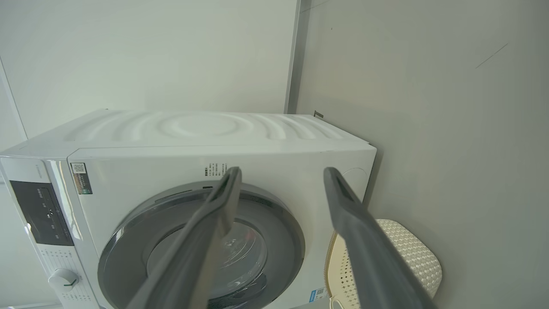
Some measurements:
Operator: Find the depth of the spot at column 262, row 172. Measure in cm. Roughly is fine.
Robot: Close to 48 centimeters.
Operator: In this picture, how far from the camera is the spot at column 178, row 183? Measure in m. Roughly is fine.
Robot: 0.44 meters, roughly.
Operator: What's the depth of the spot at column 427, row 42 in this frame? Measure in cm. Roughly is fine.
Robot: Its depth is about 42 centimeters.
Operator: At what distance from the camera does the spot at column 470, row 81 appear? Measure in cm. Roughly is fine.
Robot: The spot at column 470, row 81 sits about 35 centimeters away.
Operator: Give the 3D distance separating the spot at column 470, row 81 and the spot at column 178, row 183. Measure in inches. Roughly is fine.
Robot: ~23 inches
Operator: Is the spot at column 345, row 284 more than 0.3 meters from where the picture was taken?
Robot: yep
